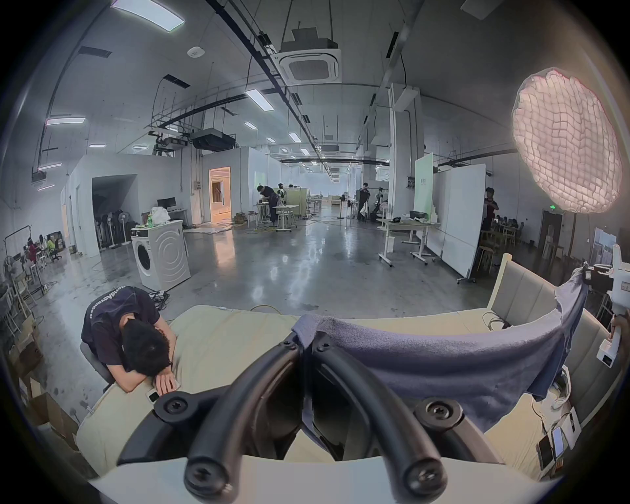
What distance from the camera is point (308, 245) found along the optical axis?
4158 mm

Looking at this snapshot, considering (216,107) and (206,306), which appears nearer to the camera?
(206,306)

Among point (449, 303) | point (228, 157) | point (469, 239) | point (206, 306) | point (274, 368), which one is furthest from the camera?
point (228, 157)

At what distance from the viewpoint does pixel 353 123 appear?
242.09 inches

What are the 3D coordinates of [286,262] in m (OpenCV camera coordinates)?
(-0.481, 0.161, 3.129)

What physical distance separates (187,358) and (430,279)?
2994 mm

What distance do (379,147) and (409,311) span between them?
6708 mm

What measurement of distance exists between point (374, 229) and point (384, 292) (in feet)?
13.19

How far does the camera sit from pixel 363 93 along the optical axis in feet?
15.06

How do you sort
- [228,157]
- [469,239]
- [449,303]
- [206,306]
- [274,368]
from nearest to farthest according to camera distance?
[274,368] < [206,306] < [449,303] < [469,239] < [228,157]

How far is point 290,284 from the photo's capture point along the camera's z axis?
237.9 centimetres

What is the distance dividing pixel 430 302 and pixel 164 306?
3.07m

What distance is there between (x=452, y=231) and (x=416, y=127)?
413.9 cm

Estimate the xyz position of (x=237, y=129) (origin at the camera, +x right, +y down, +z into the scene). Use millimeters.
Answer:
(-2997, -4781, 5781)

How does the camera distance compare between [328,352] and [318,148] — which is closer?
[328,352]

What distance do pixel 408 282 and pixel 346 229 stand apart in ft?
11.53

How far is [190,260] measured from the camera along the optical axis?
3.06m

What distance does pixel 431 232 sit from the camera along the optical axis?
12.063 ft

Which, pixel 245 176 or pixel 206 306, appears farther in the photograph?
pixel 245 176

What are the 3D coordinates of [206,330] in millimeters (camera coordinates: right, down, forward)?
(-560, 399, 803)

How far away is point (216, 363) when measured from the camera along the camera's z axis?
0.61 metres

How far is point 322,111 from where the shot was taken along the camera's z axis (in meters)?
5.71

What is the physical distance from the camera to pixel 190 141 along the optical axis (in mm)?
5049
